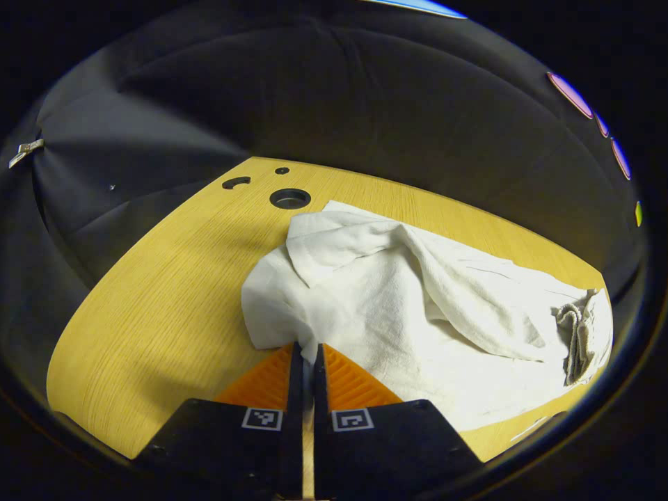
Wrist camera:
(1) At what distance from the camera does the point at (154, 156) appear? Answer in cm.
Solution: 28.3 cm from the camera.
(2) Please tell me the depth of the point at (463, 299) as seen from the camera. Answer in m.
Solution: 0.144 m or so.
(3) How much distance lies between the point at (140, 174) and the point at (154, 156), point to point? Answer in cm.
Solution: My estimate is 5.5 cm.
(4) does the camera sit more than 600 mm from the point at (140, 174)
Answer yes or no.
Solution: No.
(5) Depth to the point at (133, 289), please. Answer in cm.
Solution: Looks like 14.2 cm.
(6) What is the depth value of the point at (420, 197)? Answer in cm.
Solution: About 30.7 cm.
